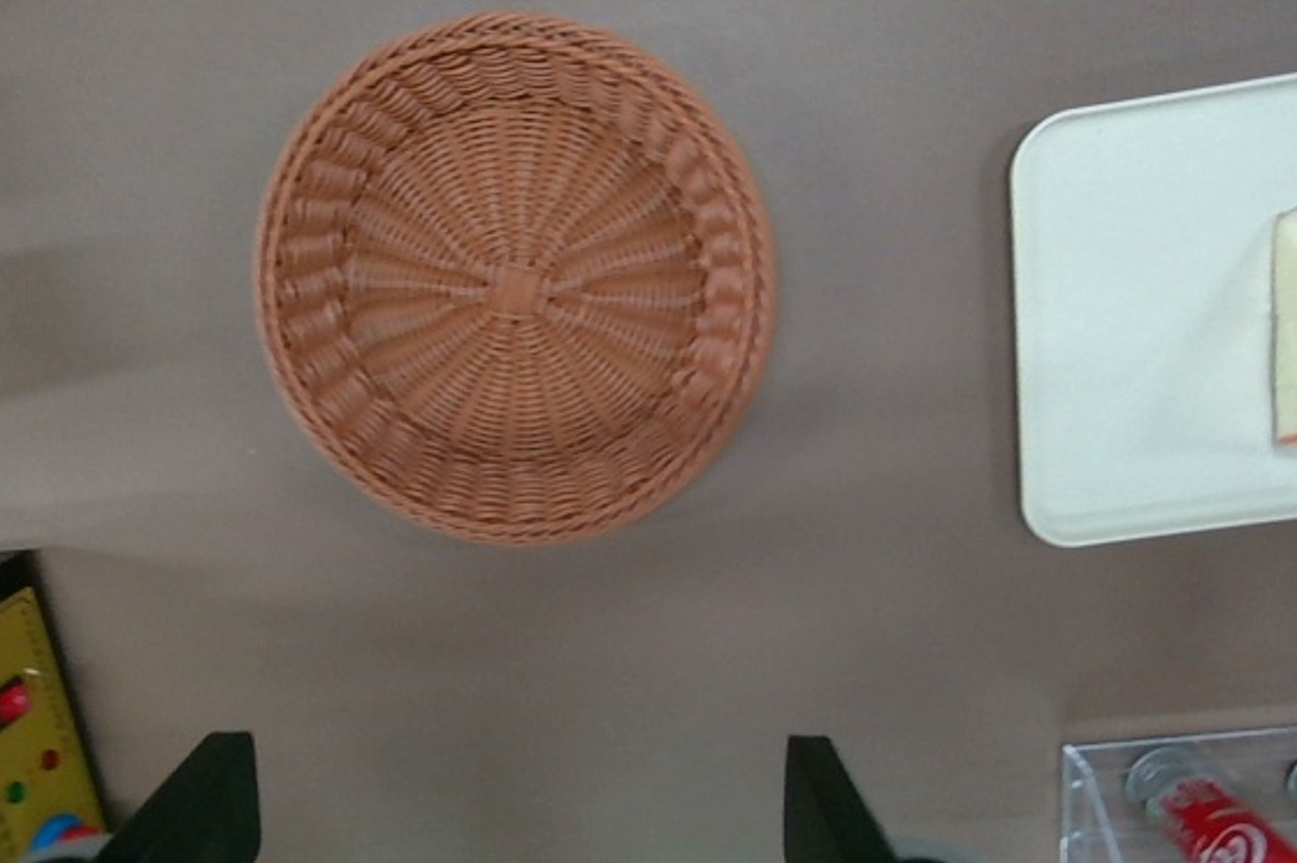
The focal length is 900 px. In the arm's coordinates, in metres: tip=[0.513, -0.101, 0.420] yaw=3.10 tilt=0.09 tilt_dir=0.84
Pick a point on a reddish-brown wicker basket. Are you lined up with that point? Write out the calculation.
Reddish-brown wicker basket: pixel (520, 263)
Going straight down, the gripper lands at: (610, 389)
Offset right in the picture ≈ -0.053 m
Offset up in the picture ≈ 0.077 m
Picture right, in the arm's axes = (cos(yaw), sin(yaw)) = (cos(3.10), sin(3.10)) = (-0.999, 0.042)
Picture up, in the arm's axes = (-sin(yaw), cos(yaw)) = (-0.042, -0.999)
Move = offset right * picture right + offset up * picture up = -0.053 * (-0.999, 0.042) + 0.077 * (-0.042, -0.999) = (0.050, -0.079) m
Goal = tip + move = (0.513, -0.101) + (0.050, -0.079) = (0.563, -0.180) m
Length of the move = sqrt(0.050^2 + (-0.079)^2) = 0.093 m
Lined up (within 0.02 m)? 0.093 >= 0.02, so no
